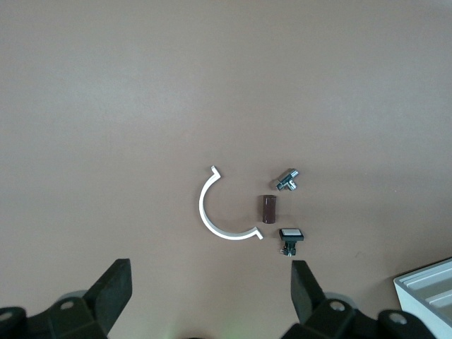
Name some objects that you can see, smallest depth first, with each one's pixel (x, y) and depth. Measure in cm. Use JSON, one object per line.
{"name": "dark brown cylinder", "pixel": [269, 201], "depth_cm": 61.5}
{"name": "white curved plastic part", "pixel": [239, 236], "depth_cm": 63.0}
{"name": "white plastic tray", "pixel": [426, 293], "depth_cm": 64.3}

